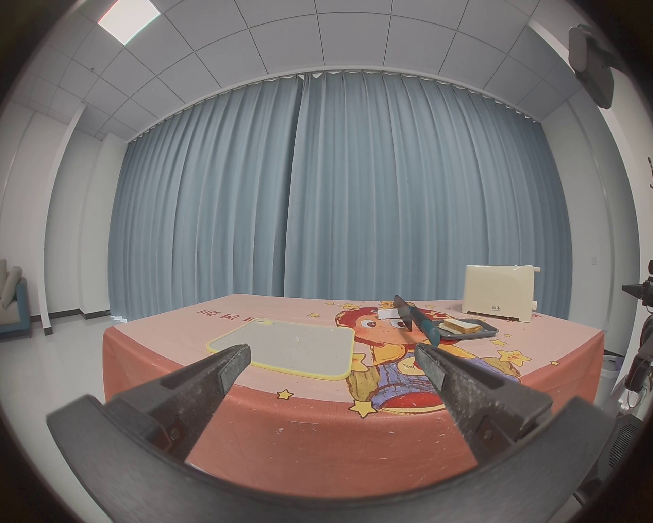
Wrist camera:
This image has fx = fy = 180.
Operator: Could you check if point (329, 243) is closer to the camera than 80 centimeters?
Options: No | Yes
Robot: No
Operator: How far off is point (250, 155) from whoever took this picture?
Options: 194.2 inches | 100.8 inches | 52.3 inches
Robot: 52.3 inches
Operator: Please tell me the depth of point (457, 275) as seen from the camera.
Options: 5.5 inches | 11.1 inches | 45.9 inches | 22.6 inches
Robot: 45.9 inches
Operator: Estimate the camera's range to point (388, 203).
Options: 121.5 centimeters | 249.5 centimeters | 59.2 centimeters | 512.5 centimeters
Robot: 121.5 centimeters
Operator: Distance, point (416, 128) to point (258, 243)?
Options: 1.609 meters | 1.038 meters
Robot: 1.609 meters
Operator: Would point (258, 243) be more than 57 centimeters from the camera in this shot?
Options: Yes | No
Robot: Yes
